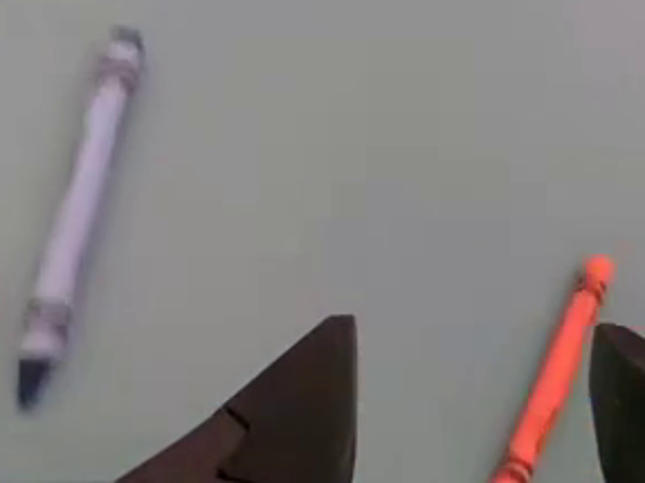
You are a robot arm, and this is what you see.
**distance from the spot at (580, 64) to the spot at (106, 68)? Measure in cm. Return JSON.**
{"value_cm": 14.4}

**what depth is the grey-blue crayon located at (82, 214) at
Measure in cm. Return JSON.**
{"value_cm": 16.7}

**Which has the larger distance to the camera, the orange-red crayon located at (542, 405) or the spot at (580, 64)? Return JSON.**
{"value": "spot at (580, 64)"}

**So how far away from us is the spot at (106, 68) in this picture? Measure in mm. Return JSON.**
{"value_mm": 181}

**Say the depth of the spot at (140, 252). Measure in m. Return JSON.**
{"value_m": 0.171}

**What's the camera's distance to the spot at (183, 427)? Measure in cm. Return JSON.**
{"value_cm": 16.1}

